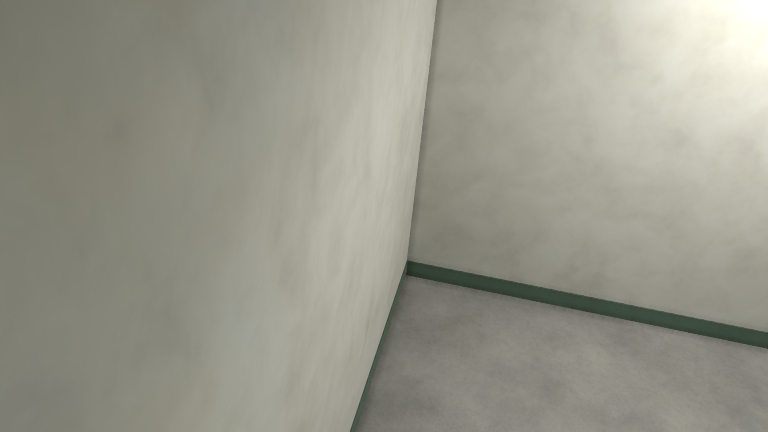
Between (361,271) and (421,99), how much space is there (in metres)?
1.17

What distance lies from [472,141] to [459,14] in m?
0.69

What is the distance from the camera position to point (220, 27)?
73.7 centimetres

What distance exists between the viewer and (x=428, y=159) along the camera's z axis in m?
3.25

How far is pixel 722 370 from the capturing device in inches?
126.46

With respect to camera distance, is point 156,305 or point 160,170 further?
point 156,305

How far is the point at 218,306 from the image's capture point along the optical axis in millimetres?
894

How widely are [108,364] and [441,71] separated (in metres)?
2.59

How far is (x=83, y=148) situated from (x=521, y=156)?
2801mm

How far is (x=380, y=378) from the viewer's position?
2.99 metres

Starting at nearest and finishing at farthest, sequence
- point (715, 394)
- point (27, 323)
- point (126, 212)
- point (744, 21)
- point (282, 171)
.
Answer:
1. point (27, 323)
2. point (126, 212)
3. point (282, 171)
4. point (744, 21)
5. point (715, 394)

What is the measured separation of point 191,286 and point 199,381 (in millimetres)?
182

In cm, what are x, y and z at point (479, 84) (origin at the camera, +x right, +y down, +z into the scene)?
(50.6, -69.7, 295.1)

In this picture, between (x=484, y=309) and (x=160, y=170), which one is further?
(x=484, y=309)

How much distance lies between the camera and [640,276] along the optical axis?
333.6 cm

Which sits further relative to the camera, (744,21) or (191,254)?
(744,21)

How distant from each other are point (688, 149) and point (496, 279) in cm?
133.6

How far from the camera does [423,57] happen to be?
2.68 metres

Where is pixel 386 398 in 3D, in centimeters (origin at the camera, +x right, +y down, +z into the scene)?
(1.3, 94.5, 288.5)

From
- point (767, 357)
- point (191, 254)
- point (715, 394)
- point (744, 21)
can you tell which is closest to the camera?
point (191, 254)

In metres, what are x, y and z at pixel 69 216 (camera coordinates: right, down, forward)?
(-0.297, 0.000, 0.526)

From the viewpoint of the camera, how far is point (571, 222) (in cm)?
325.3

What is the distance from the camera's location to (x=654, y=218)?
3120 millimetres
